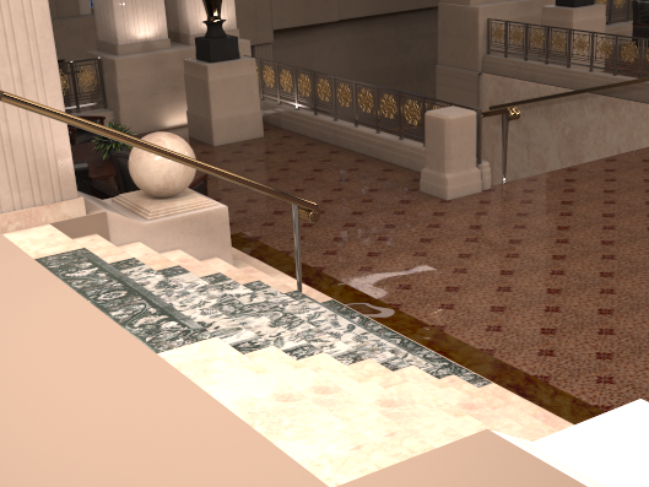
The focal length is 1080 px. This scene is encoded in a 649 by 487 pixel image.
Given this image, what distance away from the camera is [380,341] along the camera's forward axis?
6.89 m

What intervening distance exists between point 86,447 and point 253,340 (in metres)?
1.47

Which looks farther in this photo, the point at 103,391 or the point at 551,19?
the point at 551,19

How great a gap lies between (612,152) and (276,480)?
12.0 metres

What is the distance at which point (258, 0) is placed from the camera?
22281 millimetres

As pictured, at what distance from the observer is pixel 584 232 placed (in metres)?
9.67

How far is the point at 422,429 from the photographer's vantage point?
493 centimetres

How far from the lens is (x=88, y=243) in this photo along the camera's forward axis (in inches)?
291

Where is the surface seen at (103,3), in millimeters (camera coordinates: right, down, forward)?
(-2826, -3043, 14307)

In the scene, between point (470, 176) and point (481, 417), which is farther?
point (470, 176)

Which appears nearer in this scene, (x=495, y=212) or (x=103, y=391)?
(x=103, y=391)

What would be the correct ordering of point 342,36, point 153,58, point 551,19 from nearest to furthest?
1. point 153,58
2. point 551,19
3. point 342,36

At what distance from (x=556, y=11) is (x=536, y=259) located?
8312 mm

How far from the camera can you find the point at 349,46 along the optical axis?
24479mm

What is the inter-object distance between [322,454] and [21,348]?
1.93m

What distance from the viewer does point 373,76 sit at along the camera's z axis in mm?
25029

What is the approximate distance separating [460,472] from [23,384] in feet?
7.06

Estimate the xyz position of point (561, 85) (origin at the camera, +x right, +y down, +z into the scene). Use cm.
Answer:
(337, -222, 1577)

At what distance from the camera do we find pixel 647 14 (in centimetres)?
1778

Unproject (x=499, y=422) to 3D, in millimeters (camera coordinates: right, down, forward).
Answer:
(901, 918, 5480)

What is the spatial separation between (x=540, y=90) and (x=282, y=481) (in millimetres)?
12868

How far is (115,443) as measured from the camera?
173 inches

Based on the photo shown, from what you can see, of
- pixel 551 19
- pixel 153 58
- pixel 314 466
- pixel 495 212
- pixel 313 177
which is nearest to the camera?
pixel 314 466
